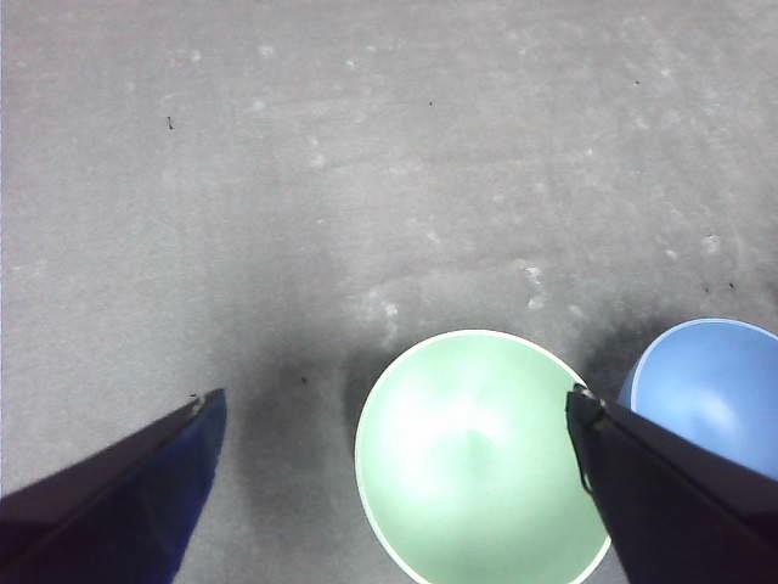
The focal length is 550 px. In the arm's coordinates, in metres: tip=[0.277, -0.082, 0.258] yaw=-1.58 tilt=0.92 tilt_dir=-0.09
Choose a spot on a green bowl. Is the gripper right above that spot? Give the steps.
Green bowl: at (474, 462)
Where the gripper would land: (357, 548)
Offset right in the image ≈ 0.077 m
Offset up in the image ≈ 0.052 m
Image right, in the arm's axes = (cos(yaw), sin(yaw)) = (cos(-1.58), sin(-1.58)) = (-0.009, -1.000)
Image up, in the arm's axes = (-sin(yaw), cos(yaw)) = (1.000, -0.009)
Move = offset right × image right + offset up × image up = 0.077 × (-0.009, -1.000) + 0.052 × (1.000, -0.009) = (0.051, -0.077) m
Target = tip + move = (0.277, -0.082) + (0.051, -0.077) = (0.328, -0.159) m
Length of the move = √(0.051² + (-0.077)²) = 0.092 m
Lined up (within 0.02 m)? 0.092 ≥ 0.02, so no
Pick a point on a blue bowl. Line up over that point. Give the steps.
Blue bowl: at (711, 389)
Where the gripper would land: (357, 548)
Offset right in the image ≈ 0.257 m
Offset up in the image ≈ 0.107 m
Image right, in the arm's axes = (cos(yaw), sin(yaw)) = (cos(-1.58), sin(-1.58)) = (-0.009, -1.000)
Image up, in the arm's axes = (-sin(yaw), cos(yaw)) = (1.000, -0.009)
Move = offset right × image right + offset up × image up = 0.257 × (-0.009, -1.000) + 0.107 × (1.000, -0.009) = (0.105, -0.258) m
Target = tip + move = (0.277, -0.082) + (0.105, -0.258) = (0.382, -0.340) m
Length of the move = √(0.105² + (-0.258)²) = 0.279 m
Lined up to begin with (within 0.02 m)? 0.279 ≥ 0.02, so no
